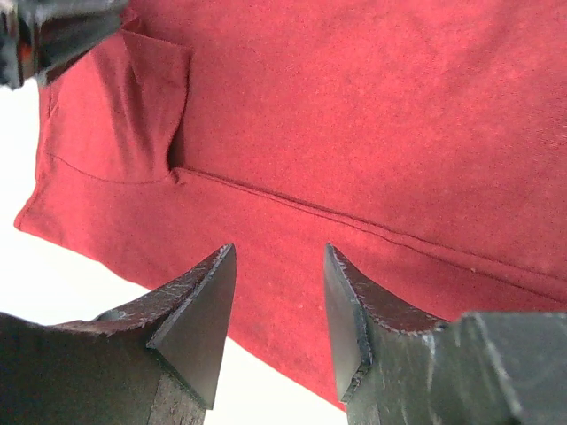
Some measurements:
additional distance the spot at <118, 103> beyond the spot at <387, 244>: 12.6 cm
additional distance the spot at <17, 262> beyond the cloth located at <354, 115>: 27.5 cm
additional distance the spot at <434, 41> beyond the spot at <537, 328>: 14.0 cm
